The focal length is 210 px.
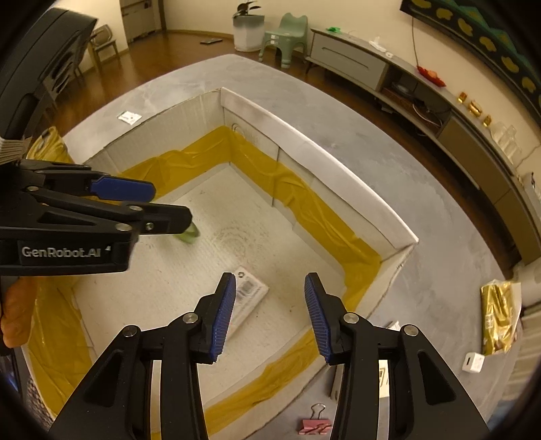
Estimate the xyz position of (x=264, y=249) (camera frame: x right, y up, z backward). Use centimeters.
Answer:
(-0.3, -2.8, -22.8)

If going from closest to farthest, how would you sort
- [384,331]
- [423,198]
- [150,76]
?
[384,331], [423,198], [150,76]

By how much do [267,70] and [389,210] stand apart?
0.54 metres

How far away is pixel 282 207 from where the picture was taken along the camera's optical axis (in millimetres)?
235

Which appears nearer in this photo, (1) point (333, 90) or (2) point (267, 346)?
(2) point (267, 346)

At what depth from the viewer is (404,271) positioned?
22.4 centimetres

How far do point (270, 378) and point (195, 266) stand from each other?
0.14 meters

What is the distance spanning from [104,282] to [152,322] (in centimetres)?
8.7

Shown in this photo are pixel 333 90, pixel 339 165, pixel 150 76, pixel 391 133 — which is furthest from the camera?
pixel 150 76

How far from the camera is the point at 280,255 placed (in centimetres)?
22.6

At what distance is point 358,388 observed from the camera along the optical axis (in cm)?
4.3

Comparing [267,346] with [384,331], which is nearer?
[384,331]

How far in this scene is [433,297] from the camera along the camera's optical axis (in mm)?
207

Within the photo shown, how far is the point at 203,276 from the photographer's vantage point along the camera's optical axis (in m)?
0.21

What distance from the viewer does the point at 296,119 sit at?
346 mm

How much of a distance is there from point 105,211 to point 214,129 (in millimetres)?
172

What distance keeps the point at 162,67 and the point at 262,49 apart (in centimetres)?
110.4

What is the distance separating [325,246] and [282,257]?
4.9 cm

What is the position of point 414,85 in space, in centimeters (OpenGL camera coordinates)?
(107.5, 101.6, -98.1)

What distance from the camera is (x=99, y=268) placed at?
0.06 meters

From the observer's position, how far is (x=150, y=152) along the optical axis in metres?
0.17

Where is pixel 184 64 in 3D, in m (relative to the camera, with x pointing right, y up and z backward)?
(-0.852, 1.634, -1.541)

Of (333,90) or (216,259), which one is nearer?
(216,259)
